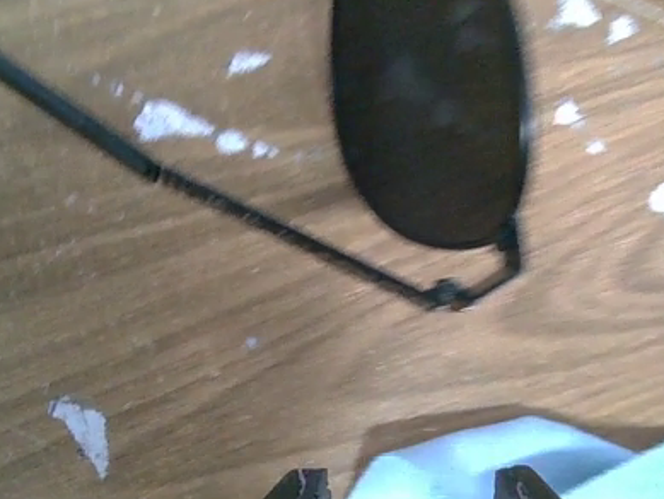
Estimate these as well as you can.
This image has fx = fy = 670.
(1) In the actual world, point (644, 246) is how far from point (598, 181)?
Solution: about 18mm
(2) Is point (137, 86) in excess of 300mm from the lens? Return a boolean.
Solution: false
(3) Which is more close to camera, point (531, 108) or point (251, 364)?
Solution: point (531, 108)
(4) How far do you reckon point (197, 67) is from point (137, 86)?
Solution: about 12mm
(5) I need to know: is point (644, 246) over 70mm from the camera? Return a boolean.
Solution: true
